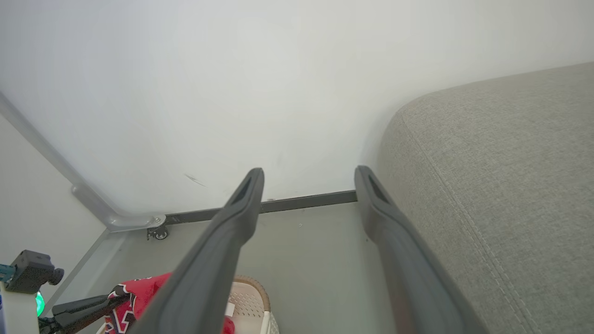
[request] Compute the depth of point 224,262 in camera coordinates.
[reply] ~6.8 cm
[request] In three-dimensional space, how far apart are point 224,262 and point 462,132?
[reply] ~29.5 cm
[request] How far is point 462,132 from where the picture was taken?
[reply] ~26.2 cm
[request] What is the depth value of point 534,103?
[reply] ~25.4 cm
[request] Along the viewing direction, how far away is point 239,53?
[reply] ~41.9 cm
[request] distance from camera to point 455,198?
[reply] ~22.2 cm
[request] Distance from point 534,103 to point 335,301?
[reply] ~46.6 cm
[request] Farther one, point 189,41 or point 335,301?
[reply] point 335,301
